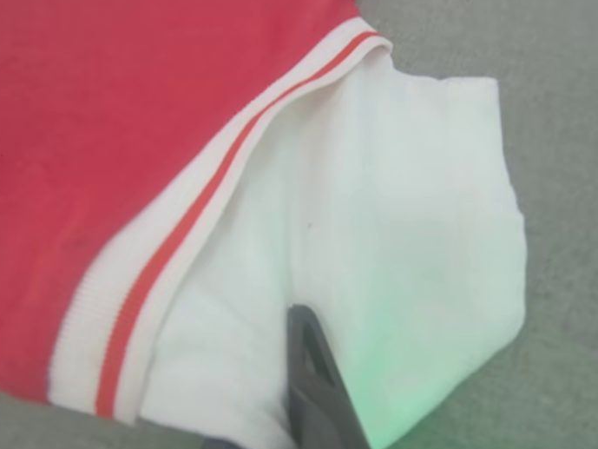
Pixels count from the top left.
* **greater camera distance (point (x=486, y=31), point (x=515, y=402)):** Point (x=486, y=31).
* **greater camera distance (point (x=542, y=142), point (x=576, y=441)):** Point (x=542, y=142).
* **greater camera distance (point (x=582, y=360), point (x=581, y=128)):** Point (x=581, y=128).
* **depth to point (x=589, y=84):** 17.0 cm.
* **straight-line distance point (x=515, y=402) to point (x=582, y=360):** 2.8 cm.
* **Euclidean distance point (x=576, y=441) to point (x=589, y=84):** 13.0 cm.
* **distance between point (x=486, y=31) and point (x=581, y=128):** 5.5 cm.
